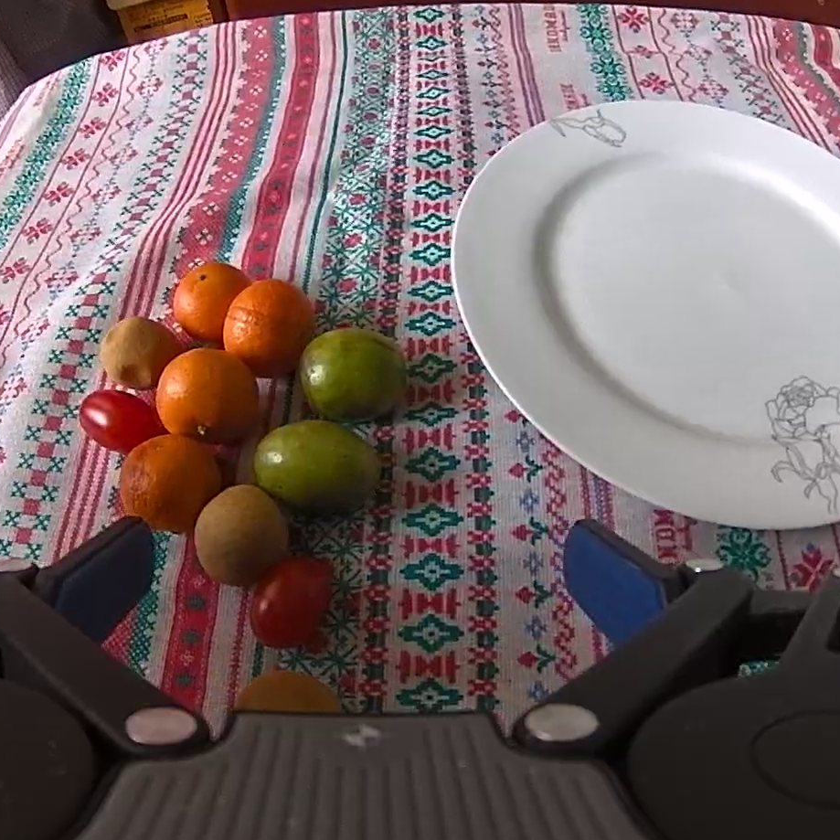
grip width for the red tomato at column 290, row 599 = 21 mm
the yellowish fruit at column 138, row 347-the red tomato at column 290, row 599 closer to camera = The red tomato
